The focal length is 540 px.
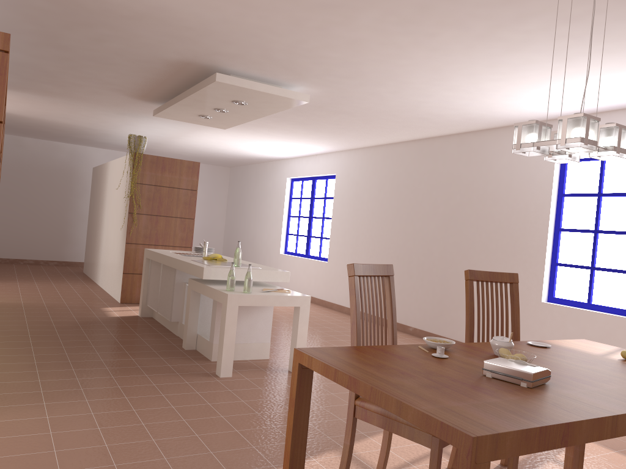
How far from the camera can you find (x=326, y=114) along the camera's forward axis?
6.04 metres

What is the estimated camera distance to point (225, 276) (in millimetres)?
4646

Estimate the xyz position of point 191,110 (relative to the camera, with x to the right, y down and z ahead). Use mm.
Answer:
(-1308, -1335, 5816)

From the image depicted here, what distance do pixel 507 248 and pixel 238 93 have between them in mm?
3153

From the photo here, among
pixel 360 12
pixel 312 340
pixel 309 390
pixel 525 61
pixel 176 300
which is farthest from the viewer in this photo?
pixel 312 340

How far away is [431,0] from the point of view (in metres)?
2.95

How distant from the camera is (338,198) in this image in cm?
857

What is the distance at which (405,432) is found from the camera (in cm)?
217

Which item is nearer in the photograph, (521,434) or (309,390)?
(521,434)

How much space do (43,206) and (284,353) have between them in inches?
308

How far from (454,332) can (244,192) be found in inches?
269

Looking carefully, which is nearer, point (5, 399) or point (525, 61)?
point (5, 399)

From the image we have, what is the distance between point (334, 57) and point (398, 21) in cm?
86

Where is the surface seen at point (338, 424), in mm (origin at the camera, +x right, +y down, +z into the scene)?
(158, 1186, 3387)

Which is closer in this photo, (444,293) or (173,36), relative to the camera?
(173,36)

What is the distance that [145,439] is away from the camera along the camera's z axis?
287cm

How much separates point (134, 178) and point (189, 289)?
279cm

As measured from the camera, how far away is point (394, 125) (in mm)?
6285

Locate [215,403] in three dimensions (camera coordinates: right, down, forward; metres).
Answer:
(-0.64, 1.11, 3.55)

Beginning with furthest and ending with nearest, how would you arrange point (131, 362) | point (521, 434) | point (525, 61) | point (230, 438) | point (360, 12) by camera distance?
point (131, 362)
point (525, 61)
point (360, 12)
point (230, 438)
point (521, 434)

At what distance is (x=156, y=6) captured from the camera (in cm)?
339

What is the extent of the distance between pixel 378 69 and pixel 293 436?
308cm

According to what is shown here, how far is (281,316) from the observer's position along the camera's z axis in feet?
24.1
